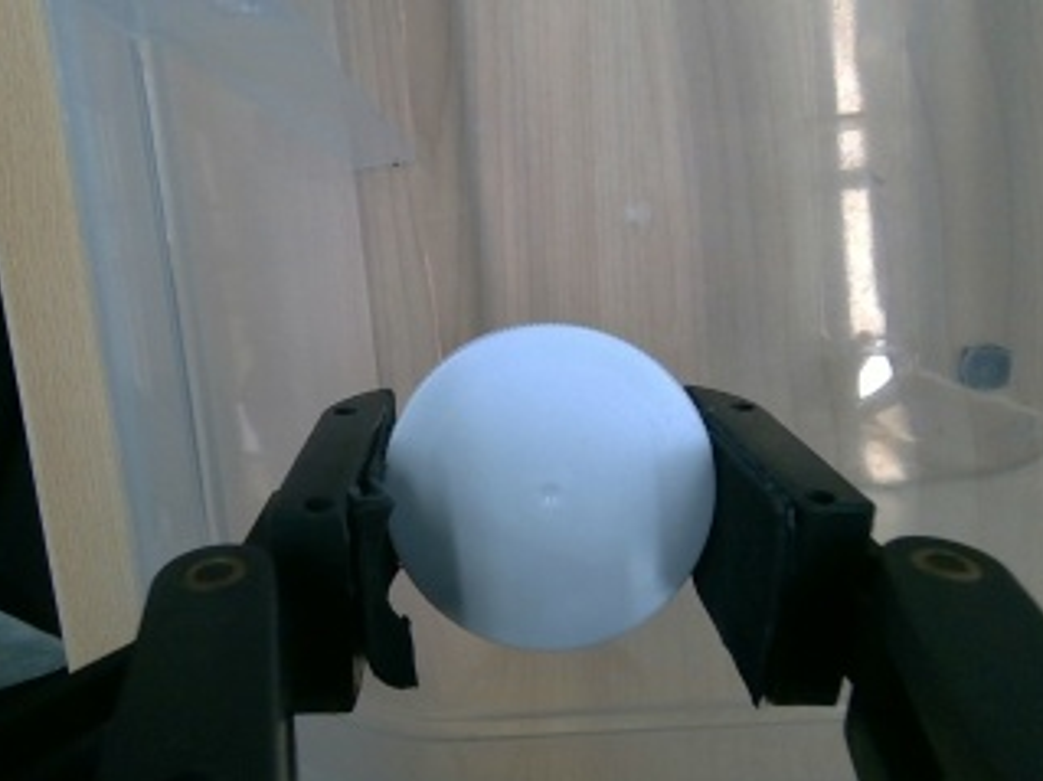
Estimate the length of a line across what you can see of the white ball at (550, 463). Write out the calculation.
Physical span ≈ 3.9 cm
Endpoints: (550, 325), (550, 648)
Span in the image = 648 − 325 = 323 px
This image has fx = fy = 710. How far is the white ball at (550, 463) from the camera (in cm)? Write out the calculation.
Distance = focal length × physical span / span in the image = 710 × 3.9 / 323 = 8.6 cm
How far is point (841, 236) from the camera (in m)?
0.168
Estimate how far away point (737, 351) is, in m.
0.174
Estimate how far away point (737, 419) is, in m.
0.090
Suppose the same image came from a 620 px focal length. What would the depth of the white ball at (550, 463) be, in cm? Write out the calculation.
Distance = focal length × physical span / span in the image = 620 × 3.9 / 323 = 7.5 cm
